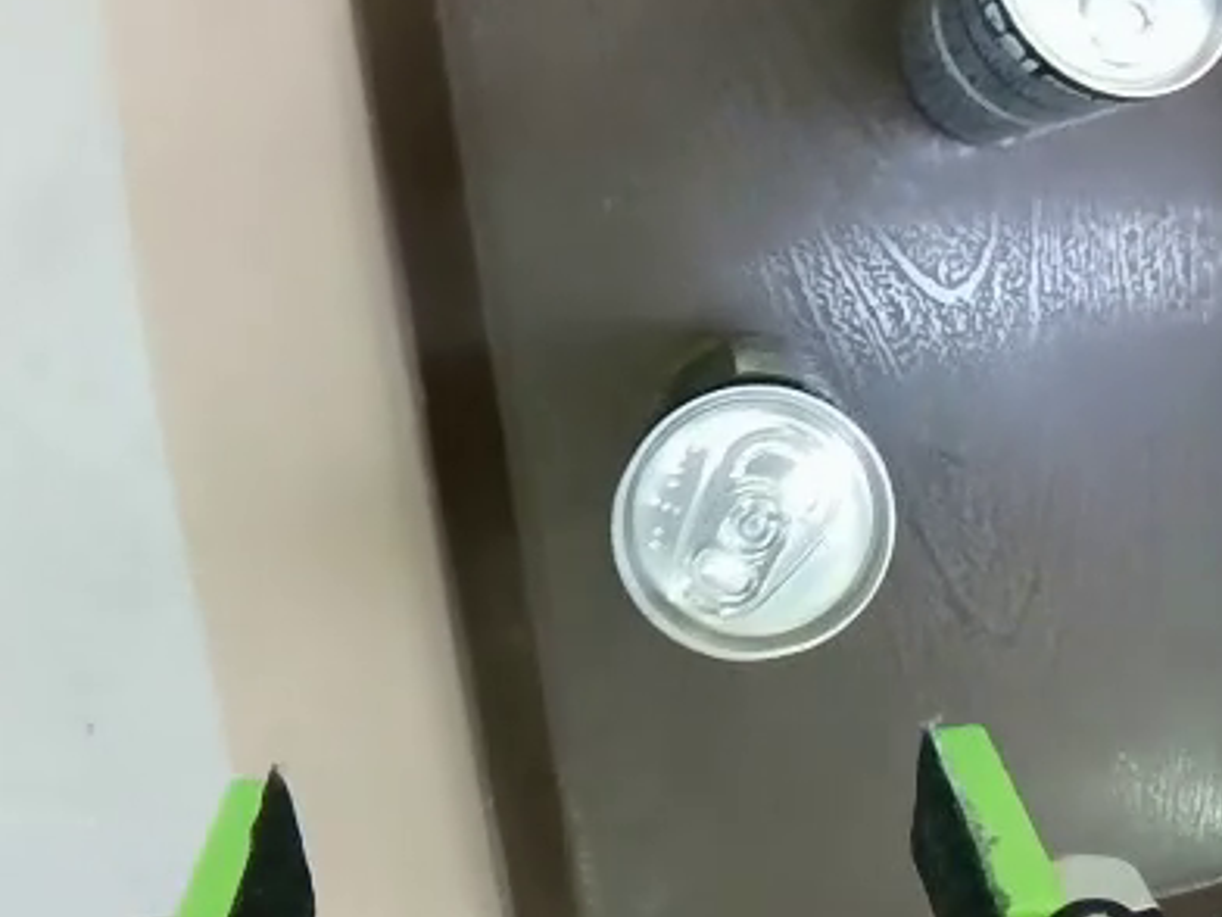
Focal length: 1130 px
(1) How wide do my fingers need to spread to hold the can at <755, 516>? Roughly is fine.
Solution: roughly 5 centimetres
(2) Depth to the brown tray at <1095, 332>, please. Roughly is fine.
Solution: roughly 30 centimetres
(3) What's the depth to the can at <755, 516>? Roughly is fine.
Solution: roughly 20 centimetres
